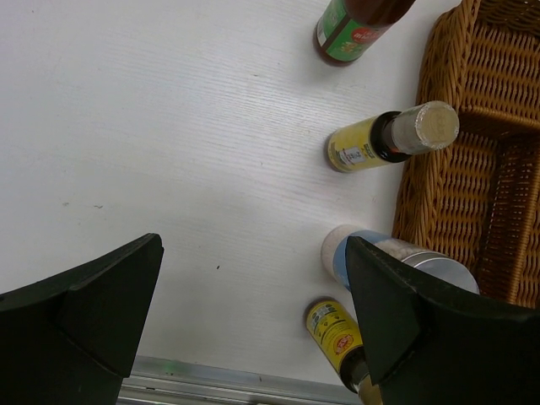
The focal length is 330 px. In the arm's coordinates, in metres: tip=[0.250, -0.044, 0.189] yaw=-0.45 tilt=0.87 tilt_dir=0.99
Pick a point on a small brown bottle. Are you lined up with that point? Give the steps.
Small brown bottle: at (351, 24)
Spot straight below the gripper: (231, 219)
Error right in the picture ~ 0.087 m
Error up in the picture ~ 0.155 m
Picture right, in the arm's axes = (cos(yaw), sin(yaw)) = (cos(-0.45), sin(-0.45)) = (0.900, -0.435)
Picture up, in the arm's axes = (-sin(yaw), cos(yaw)) = (0.435, 0.900)
Move = error right * picture right + error up * picture up = 0.087 * (0.900, -0.435) + 0.155 * (0.435, 0.900) = (0.146, 0.102) m
Target = tip + move = (0.250, -0.044) + (0.146, 0.102) = (0.396, 0.058) m
Distance to move = sqrt(0.146**2 + 0.102**2) = 0.178 m
Lined up (within 0.02 m)? 0.178 >= 0.02, so no
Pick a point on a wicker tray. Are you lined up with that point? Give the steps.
Wicker tray: at (469, 207)
Spot straight below the gripper: (231, 219)
Error right in the picture ~ 0.251 m
Error up in the picture ~ 0.012 m
Picture right, in the arm's axes = (cos(yaw), sin(yaw)) = (cos(-0.45), sin(-0.45)) = (0.900, -0.435)
Picture up, in the arm's axes = (-sin(yaw), cos(yaw)) = (0.435, 0.900)
Move = error right * picture right + error up * picture up = 0.251 * (0.900, -0.435) + 0.012 * (0.435, 0.900) = (0.231, -0.098) m
Target = tip + move = (0.250, -0.044) + (0.231, -0.098) = (0.481, -0.142) m
Distance to move = sqrt(0.231**2 + (-0.098)**2) = 0.251 m
Lined up (within 0.02 m)? 0.251 >= 0.02, so no
